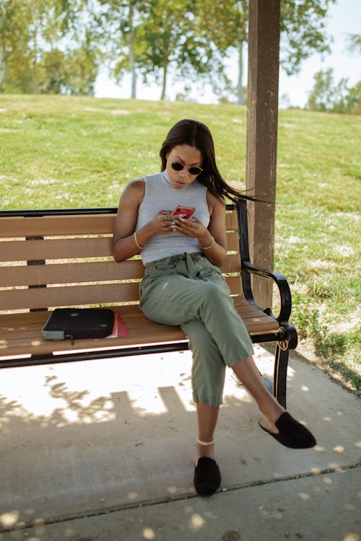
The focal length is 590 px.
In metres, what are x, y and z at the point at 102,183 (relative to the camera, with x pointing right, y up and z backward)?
(-1.29, 1.44, -9.76)

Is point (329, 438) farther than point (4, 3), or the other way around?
point (4, 3)

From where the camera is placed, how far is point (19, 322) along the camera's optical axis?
131 inches

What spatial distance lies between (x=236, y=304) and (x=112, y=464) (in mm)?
1244

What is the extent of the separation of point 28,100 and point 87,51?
432 inches

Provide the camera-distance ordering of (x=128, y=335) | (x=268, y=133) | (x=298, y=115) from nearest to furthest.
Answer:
(x=128, y=335) → (x=268, y=133) → (x=298, y=115)

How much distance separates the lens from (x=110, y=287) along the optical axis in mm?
3621

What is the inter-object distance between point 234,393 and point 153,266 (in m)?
1.04

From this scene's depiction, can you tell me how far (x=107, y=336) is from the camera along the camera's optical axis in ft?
9.80

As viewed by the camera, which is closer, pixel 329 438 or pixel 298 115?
pixel 329 438

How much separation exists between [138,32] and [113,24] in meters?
1.02

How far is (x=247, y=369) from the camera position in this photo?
8.80ft

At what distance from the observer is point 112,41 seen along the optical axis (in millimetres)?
25469

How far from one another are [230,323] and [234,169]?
840 cm

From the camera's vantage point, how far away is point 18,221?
352 centimetres

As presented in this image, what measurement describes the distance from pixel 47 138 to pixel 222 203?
912 centimetres

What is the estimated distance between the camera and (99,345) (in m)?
2.92

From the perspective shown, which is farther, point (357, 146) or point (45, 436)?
point (357, 146)

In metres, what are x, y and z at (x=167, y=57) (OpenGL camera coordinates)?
(-0.55, 8.86, -24.52)

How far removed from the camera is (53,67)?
36.2m

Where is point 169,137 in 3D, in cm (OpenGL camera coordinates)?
(-6, 75, -333)

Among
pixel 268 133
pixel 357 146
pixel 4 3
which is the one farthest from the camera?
pixel 4 3

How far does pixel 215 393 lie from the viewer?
2697mm
